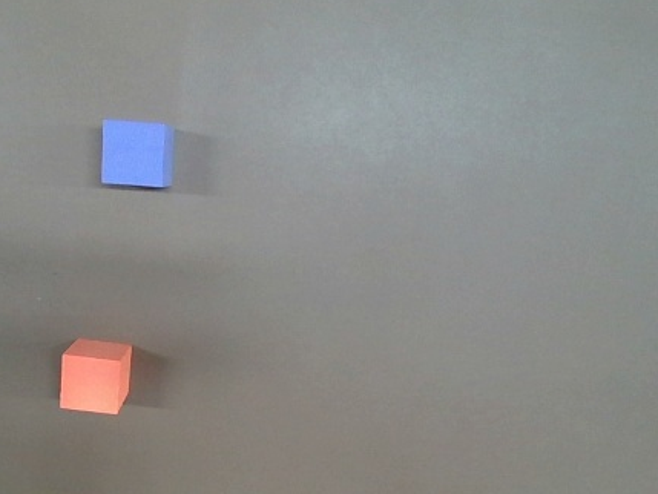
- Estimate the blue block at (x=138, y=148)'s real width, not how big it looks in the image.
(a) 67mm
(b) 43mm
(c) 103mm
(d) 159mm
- a
